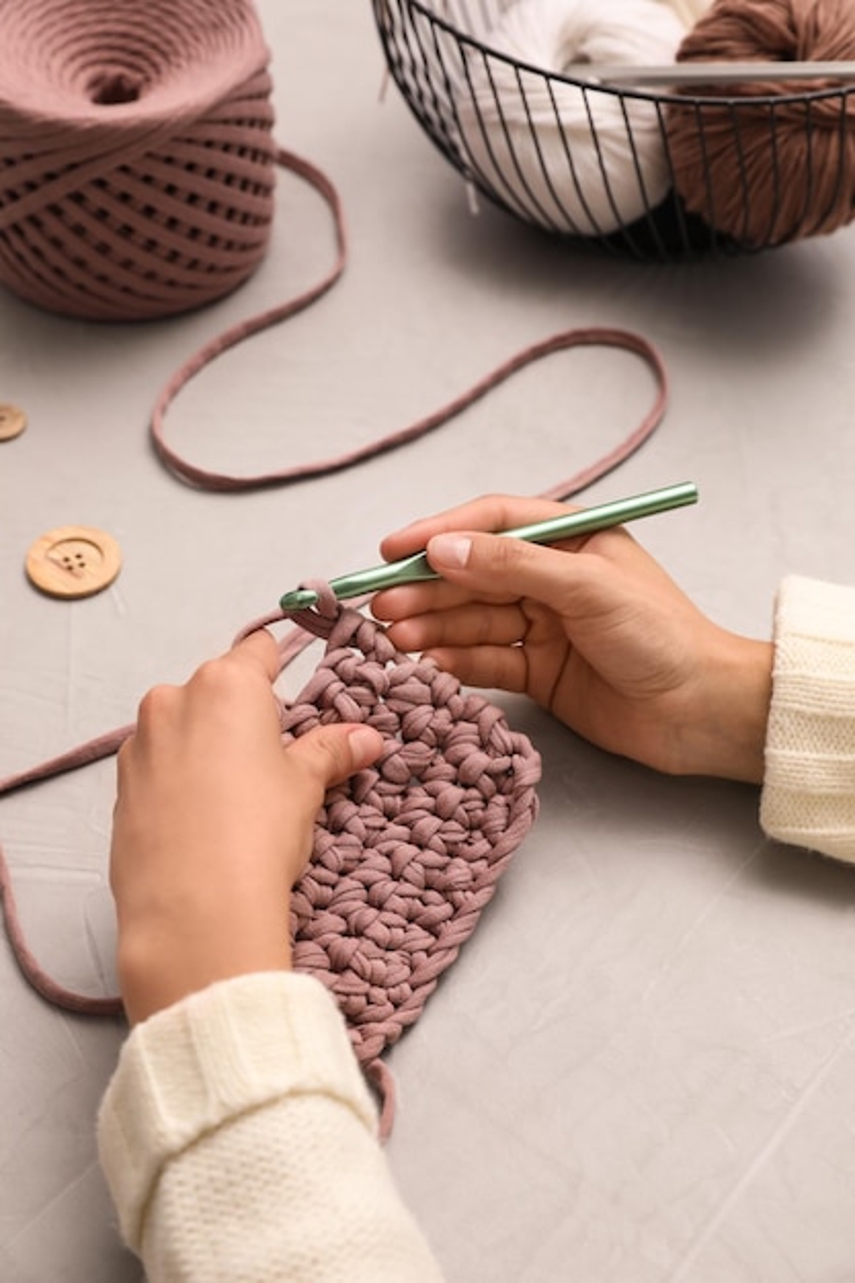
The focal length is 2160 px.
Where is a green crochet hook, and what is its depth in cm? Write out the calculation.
Position in the image: (525, 531)
Edge pixels: (279, 605), (694, 490)
Apparent span = √((694 − 279)² + (605 − 490)²) = 431 px
Actual span ≈ 14.8 cm
Depth = focal length × actual span / apparent span = 2160 × 14.8 / 431 = 74.2 cm
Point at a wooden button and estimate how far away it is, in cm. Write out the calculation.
Position in the image: (72, 562)
Edge pixels: (27, 566), (119, 556)
Apparent span = √((119 − 27)² + (566 − 556)²) = 93 px
Actual span ≈ 3.5 cm
Depth = focal length × actual span / apparent span = 2160 × 3.5 / 93 = 81.3 cm
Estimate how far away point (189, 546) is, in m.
0.837
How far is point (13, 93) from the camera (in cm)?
83.2
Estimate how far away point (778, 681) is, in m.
0.735
